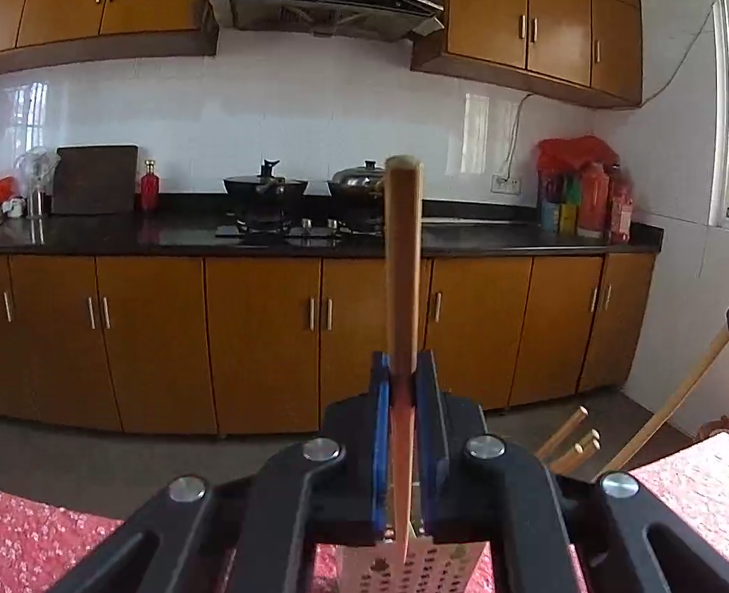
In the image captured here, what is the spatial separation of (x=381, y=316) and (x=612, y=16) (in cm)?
174.3

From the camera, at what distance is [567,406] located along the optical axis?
178.8cm

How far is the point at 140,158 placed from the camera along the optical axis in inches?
62.70

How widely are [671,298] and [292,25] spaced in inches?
79.11

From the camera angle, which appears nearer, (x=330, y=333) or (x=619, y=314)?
(x=330, y=333)

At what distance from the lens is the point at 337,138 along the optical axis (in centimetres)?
175.2

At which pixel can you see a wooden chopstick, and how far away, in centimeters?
[404,257], 8.7 centimeters

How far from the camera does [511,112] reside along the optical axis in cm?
188.3

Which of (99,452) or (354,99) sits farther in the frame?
(354,99)

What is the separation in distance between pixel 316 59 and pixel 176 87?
0.607 m

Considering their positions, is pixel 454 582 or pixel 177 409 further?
pixel 177 409

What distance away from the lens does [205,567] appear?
0.060 metres

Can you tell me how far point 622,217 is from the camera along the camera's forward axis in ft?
5.372

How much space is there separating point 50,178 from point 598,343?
2499 mm

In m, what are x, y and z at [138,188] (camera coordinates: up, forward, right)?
(0.429, 1.609, -0.961)

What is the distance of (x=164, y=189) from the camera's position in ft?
5.427

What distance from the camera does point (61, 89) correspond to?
1.409 m

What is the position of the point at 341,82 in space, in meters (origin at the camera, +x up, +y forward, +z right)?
(0.903, 1.687, -0.111)
